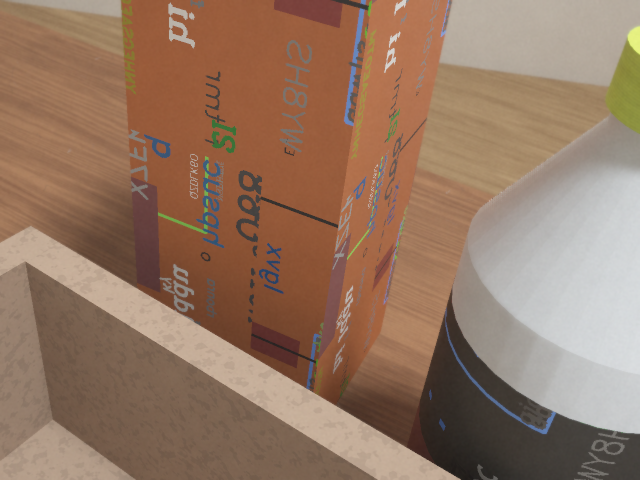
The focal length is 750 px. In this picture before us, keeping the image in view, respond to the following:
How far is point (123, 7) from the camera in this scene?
7.63 inches

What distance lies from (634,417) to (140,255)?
155 mm

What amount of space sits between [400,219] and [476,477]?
112mm

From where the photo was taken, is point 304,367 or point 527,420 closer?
point 527,420

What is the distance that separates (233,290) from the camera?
0.23 metres

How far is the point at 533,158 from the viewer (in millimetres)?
2021

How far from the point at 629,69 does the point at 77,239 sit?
0.878 feet

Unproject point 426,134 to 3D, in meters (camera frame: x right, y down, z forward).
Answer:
(0.293, -0.290, 2.064)

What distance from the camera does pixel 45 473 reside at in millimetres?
245

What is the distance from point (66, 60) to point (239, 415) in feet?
1.20

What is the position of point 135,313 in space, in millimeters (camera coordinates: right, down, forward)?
(-51, 20, 206)

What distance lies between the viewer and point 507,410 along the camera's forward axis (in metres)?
0.17

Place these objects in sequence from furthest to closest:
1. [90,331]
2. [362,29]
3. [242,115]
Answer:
[90,331] → [242,115] → [362,29]

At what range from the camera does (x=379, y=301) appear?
291mm

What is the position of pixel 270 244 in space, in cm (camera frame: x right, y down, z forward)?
(-1.4, 0.1, 21.5)

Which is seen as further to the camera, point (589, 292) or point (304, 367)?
point (304, 367)

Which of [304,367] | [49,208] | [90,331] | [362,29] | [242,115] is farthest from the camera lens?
[49,208]

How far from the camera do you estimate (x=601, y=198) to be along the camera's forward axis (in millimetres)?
148

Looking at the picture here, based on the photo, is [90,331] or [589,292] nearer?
[589,292]

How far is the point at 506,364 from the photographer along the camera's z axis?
0.16 m

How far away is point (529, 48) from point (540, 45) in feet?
0.11

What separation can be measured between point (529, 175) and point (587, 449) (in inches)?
2.41

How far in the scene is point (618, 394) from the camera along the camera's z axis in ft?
0.49
